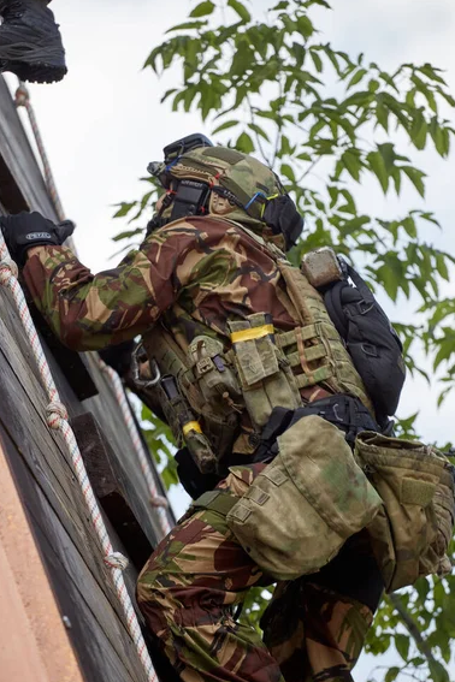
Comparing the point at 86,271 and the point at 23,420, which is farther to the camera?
the point at 86,271

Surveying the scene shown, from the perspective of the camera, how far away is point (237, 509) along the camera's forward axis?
790 centimetres

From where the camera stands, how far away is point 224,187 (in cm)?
990

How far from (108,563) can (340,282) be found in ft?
8.17

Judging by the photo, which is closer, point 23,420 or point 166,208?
point 23,420

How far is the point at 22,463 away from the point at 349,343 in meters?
3.71

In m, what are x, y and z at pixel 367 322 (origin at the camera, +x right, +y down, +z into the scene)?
(0.47, -0.06, 9.48)

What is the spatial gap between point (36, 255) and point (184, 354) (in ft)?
1.90

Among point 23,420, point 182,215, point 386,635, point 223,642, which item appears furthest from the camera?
point 386,635

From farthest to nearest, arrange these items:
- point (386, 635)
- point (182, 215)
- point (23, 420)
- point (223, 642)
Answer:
point (386, 635) > point (182, 215) > point (223, 642) > point (23, 420)

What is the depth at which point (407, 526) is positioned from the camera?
856 centimetres

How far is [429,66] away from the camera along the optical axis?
14.4 meters

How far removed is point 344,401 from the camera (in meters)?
8.92

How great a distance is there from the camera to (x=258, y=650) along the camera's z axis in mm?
7869

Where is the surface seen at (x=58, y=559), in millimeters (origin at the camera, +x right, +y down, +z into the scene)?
(-348, 451, 5817)

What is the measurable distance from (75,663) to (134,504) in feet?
17.2

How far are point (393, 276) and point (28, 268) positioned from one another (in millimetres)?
4995

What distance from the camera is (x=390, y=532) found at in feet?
28.2

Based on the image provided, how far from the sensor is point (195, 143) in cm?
1059

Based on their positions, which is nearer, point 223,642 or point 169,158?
point 223,642

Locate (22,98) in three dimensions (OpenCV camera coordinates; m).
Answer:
(-1.04, -1.23, 14.25)

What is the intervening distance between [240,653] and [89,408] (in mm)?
4550

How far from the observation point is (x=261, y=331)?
29.5ft
